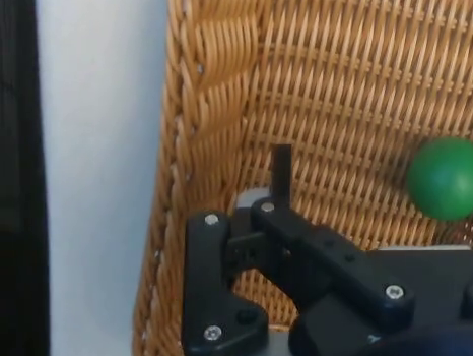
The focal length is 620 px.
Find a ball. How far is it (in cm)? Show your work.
Position in the image: (450, 172)
Edge pixels: (449, 137), (449, 220)
Size in pixels = 220 - 137 = 83 px
True size: about 4.2 cm
Depth = focal length * true size / size in pixels = 620 * 4.2 / 83 = 31.4 cm
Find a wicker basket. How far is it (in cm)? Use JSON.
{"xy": [352, 76], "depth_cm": 31.5}
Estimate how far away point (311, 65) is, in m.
0.31
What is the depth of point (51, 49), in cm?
32.7
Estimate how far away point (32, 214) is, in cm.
39.8
